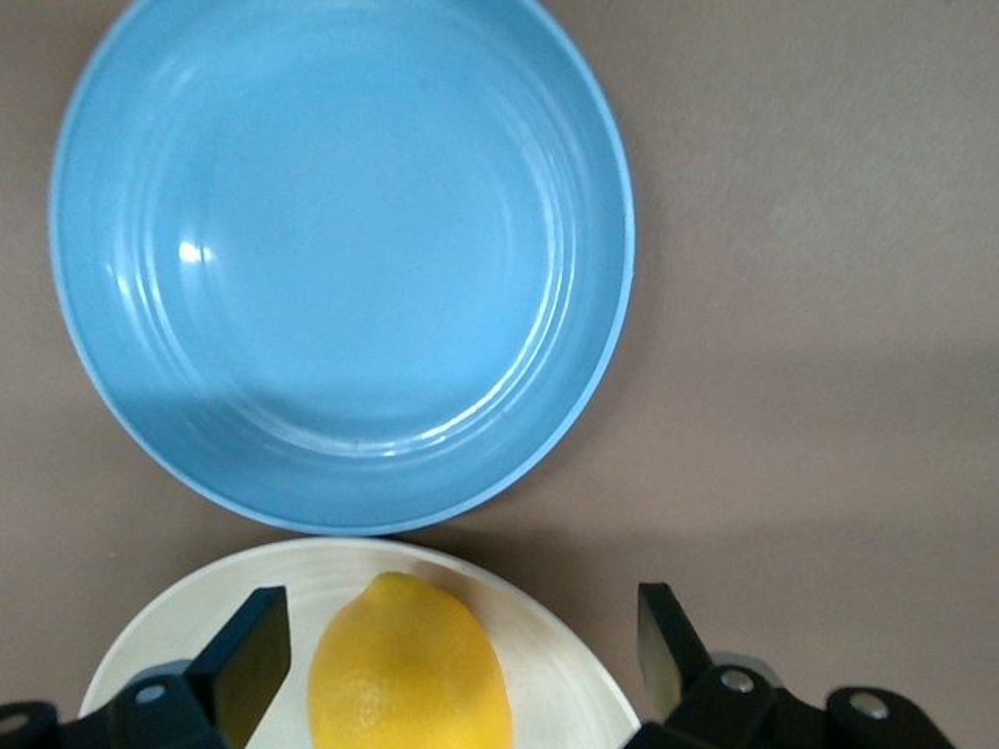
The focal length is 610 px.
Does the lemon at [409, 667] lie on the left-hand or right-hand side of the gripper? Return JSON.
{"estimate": "left"}
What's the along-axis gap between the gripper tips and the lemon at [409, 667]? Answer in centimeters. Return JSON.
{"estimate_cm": 1.3}
